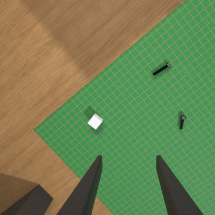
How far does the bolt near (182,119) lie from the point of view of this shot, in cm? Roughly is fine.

35 cm

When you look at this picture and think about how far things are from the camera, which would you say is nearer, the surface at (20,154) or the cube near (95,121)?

The cube near (95,121)

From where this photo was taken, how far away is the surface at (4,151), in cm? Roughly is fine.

146 cm

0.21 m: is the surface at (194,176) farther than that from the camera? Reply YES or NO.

YES

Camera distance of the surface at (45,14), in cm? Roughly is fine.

123 cm

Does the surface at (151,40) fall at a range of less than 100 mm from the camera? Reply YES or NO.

NO

